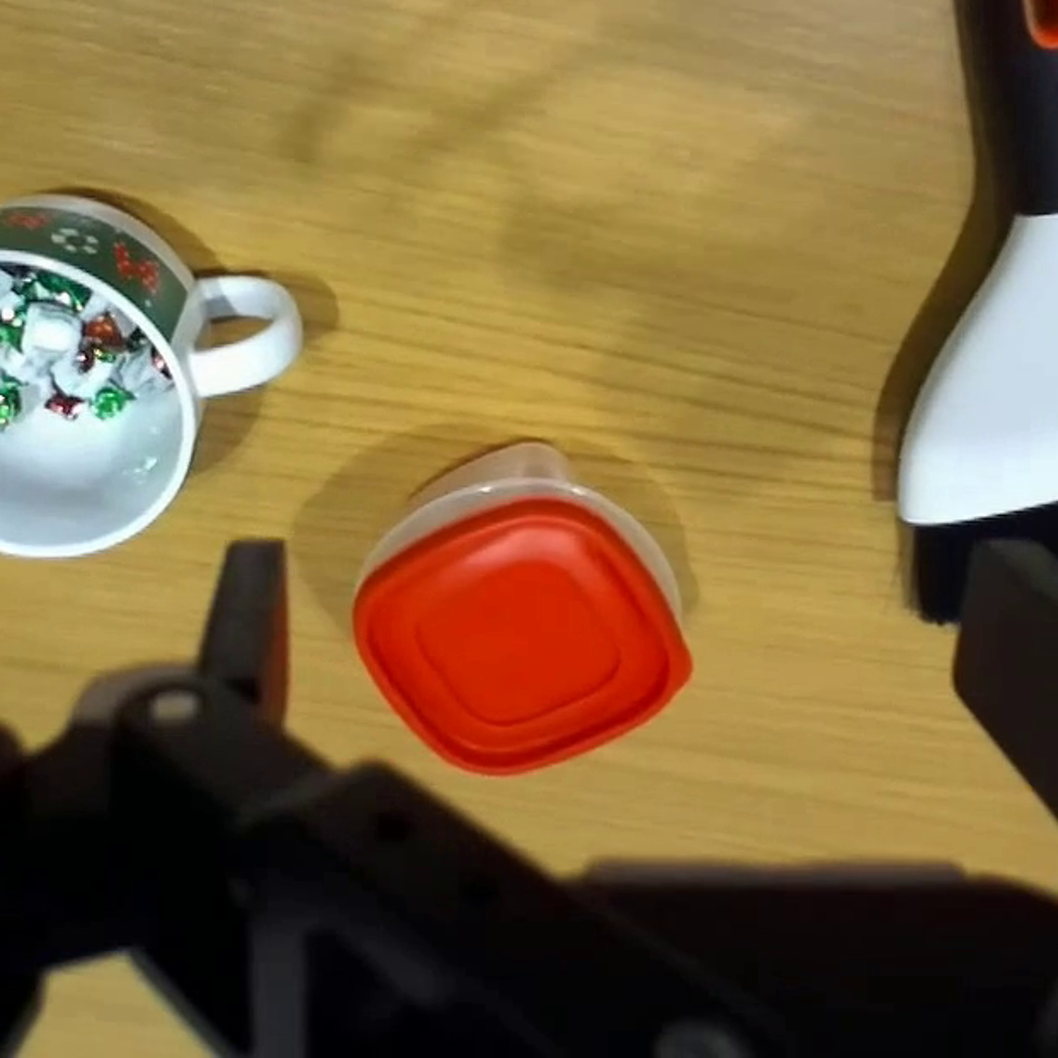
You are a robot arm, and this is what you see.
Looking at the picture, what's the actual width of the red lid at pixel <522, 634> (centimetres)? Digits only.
11.3
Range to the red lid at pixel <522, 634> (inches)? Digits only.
18.8
